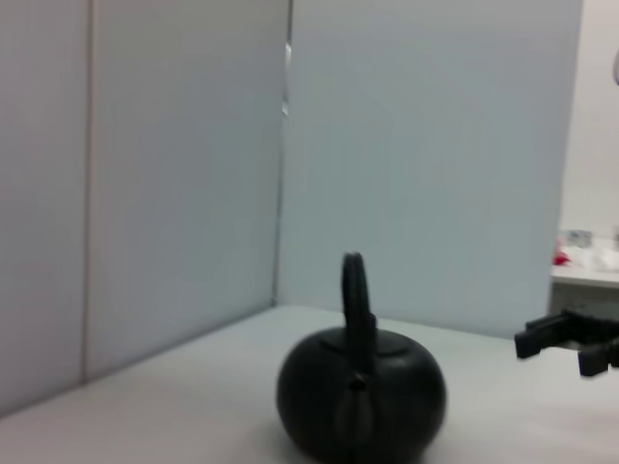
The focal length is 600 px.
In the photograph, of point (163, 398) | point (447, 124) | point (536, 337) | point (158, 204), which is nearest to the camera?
point (536, 337)

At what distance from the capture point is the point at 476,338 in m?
0.81

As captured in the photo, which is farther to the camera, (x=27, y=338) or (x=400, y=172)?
(x=400, y=172)

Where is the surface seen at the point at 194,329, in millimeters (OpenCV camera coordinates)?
(-142, 121, 745)

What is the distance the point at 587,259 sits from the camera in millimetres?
1885

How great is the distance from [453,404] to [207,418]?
0.760 ft

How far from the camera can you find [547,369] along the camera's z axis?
2.267 feet

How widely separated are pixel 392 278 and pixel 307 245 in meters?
0.14

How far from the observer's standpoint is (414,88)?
0.83m

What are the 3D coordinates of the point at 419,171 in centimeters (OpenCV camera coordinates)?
(15.3, -8.5, 84.5)

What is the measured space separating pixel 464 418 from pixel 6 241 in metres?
0.42

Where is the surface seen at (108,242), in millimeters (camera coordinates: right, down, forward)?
(-197, 10, 588)

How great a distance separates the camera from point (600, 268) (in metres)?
1.76

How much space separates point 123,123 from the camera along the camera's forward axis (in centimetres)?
59.0

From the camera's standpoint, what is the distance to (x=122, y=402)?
1.780 ft

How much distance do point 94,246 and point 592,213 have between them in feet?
6.34

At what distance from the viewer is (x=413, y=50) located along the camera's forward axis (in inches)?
32.69

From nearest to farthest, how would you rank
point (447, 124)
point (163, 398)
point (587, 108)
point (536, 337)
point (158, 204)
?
point (536, 337) < point (163, 398) < point (158, 204) < point (447, 124) < point (587, 108)

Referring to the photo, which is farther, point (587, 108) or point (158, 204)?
point (587, 108)

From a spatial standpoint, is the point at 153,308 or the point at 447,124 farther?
the point at 447,124

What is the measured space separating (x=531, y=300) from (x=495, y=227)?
108 mm

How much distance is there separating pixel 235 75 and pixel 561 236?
1694mm

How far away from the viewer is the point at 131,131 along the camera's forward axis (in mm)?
602
